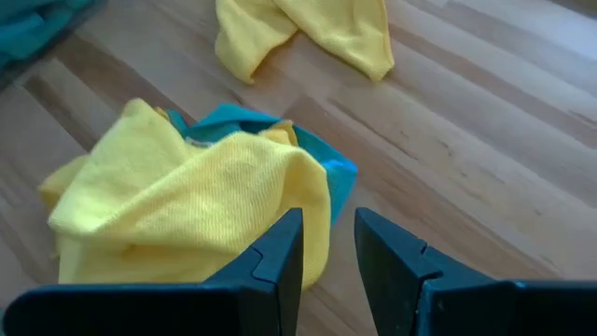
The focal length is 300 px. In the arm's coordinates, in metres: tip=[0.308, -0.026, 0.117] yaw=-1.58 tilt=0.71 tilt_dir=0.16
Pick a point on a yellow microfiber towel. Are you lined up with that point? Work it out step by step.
Yellow microfiber towel: pixel (164, 203)
Spot straight below the gripper: (343, 249)
Gap right in the picture ≈ -0.105 m
Gap up in the picture ≈ 0.022 m
Picture right, in the arm's axes = (cos(yaw), sin(yaw)) = (cos(-1.58), sin(-1.58)) = (-0.009, -1.000)
Picture up, in the arm's axes = (-sin(yaw), cos(yaw)) = (1.000, -0.009)
Move = gap right × picture right + gap up × picture up = -0.105 × (-0.009, -1.000) + 0.022 × (1.000, -0.009) = (0.023, 0.105) m
Goal = tip + move = (0.308, -0.026) + (0.023, 0.105) = (0.331, 0.079) m
Distance to move = √(0.023² + 0.105²) = 0.107 m
Lined up (within 0.02 m)? 0.107 ≥ 0.02, so no
